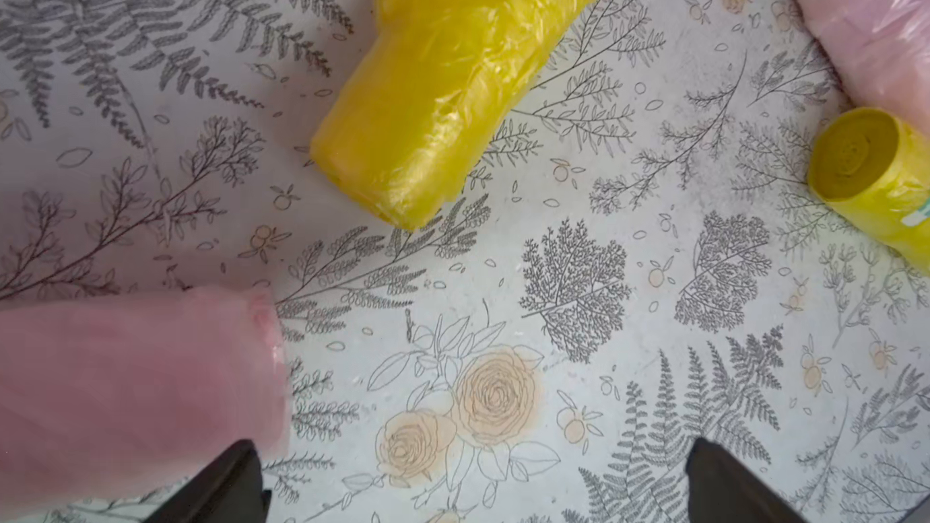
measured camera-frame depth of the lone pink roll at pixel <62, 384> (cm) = 11.5
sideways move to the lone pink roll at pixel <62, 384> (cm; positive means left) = +10.8
